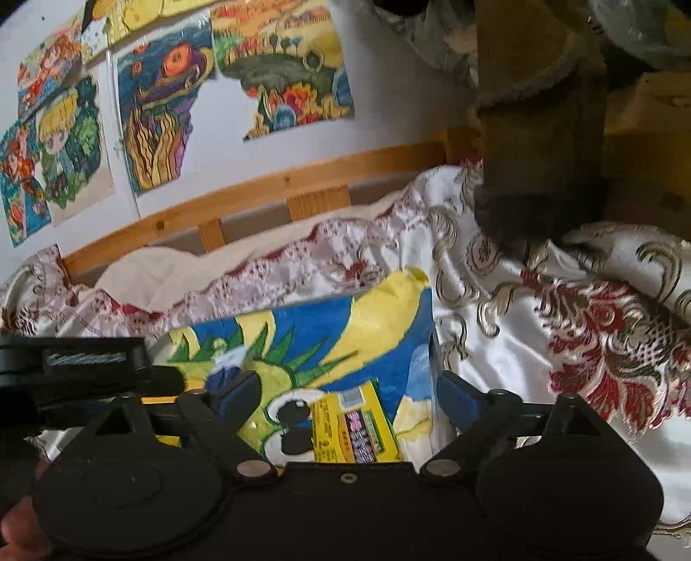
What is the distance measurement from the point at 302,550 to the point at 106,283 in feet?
2.27

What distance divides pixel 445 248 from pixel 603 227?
0.598 feet

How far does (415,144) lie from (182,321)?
1.757ft

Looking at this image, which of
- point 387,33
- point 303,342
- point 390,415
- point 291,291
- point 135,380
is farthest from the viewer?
point 387,33

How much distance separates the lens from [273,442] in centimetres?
21.7

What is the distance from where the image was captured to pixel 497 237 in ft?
0.91

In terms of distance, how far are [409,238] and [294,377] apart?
240mm

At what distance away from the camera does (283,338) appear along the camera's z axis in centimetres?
35.3

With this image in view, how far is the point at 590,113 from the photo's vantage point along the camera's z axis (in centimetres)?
18.4

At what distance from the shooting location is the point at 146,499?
0.04 meters

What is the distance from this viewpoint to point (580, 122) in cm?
18.8

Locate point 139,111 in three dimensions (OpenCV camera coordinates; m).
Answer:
(-0.474, -0.420, 0.519)

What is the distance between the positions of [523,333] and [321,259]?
0.32 metres

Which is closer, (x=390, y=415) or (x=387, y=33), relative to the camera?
(x=390, y=415)

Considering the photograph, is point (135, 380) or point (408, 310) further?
point (408, 310)

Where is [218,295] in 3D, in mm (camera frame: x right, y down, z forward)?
(-212, -4, 492)

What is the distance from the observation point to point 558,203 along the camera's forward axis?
22.3 centimetres

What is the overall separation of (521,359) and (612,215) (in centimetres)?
16.9

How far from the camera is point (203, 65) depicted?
1.659ft

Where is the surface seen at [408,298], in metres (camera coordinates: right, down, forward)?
(0.057, 0.001, 0.312)

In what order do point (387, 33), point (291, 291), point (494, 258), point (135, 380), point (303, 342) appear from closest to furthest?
point (135, 380)
point (494, 258)
point (303, 342)
point (291, 291)
point (387, 33)

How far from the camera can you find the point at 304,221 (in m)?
0.55

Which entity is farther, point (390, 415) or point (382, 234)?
point (382, 234)
